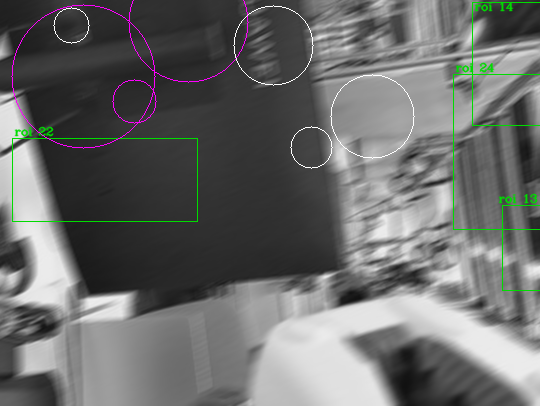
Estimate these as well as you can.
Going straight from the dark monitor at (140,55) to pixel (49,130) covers 17 centimetres.
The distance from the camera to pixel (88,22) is 71 centimetres.
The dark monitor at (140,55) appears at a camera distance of 66 centimetres.
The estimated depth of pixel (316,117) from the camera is 70 centimetres.
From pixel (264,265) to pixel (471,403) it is 67 centimetres.
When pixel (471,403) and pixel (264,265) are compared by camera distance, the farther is pixel (264,265).
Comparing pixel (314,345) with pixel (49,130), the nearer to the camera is pixel (314,345).
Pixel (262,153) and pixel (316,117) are 7 centimetres apart.
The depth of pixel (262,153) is 72 centimetres.
